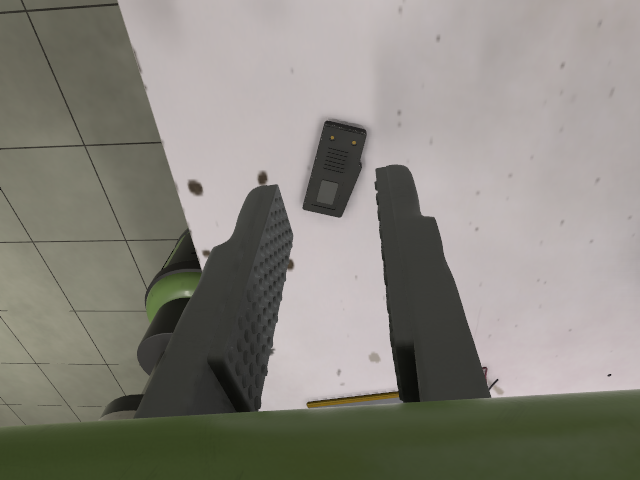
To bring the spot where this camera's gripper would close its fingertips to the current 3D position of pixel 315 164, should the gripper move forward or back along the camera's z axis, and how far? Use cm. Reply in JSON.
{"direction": "forward", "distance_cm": 5.1}

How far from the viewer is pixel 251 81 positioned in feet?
0.586

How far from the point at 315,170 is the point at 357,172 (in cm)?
2.1

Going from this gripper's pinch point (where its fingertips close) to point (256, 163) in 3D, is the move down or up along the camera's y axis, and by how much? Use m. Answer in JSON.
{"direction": "up", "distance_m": 0.019}

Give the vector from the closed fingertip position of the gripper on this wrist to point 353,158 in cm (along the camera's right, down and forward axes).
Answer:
(1.1, -2.0, 4.7)

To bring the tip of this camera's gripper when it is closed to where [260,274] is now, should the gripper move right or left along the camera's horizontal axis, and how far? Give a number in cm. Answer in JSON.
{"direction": "left", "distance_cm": 2.0}

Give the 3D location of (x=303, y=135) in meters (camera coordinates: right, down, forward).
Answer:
(-0.008, -0.050, 0.192)

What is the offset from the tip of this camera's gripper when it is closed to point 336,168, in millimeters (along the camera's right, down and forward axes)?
(3, -15, 51)

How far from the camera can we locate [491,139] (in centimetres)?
18.7

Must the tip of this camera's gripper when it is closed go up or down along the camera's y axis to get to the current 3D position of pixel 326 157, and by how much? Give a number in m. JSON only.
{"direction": "up", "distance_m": 0.020}

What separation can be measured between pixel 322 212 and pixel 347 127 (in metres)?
0.047

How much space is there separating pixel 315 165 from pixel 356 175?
0.069ft

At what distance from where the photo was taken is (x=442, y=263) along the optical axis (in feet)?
0.271

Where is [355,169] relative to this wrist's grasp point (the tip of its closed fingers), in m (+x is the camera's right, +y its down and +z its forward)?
(0.013, -0.015, 0.051)

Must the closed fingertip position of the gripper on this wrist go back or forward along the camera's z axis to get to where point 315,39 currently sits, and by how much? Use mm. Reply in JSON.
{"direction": "forward", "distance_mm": 22}

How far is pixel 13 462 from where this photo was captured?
0.051 metres

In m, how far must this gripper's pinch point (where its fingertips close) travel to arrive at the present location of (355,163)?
0.053

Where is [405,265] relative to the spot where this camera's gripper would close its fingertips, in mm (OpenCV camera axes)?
(13, 25, -61)

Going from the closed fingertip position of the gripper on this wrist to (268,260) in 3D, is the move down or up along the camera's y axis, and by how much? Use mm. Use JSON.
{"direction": "down", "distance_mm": 25}

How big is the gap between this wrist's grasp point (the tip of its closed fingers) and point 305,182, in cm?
6.4
